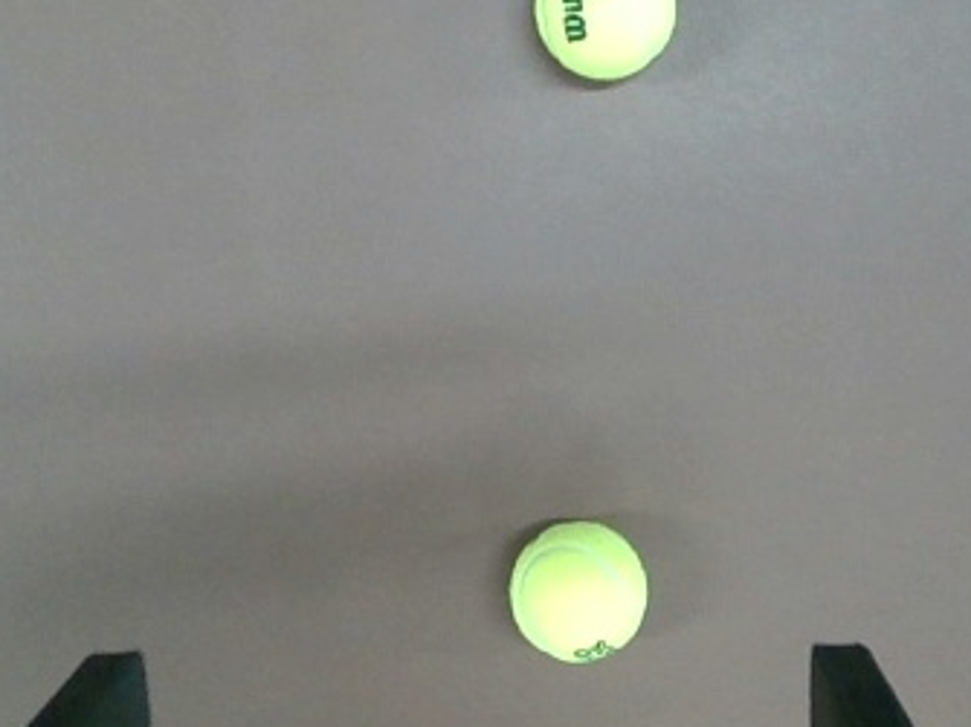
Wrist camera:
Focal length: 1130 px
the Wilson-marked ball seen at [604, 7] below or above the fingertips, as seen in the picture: above
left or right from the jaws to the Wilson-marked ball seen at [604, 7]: right
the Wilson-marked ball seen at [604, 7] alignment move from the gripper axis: right: 4 centimeters / up: 13 centimeters
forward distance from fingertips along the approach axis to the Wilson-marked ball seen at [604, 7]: 37 centimeters
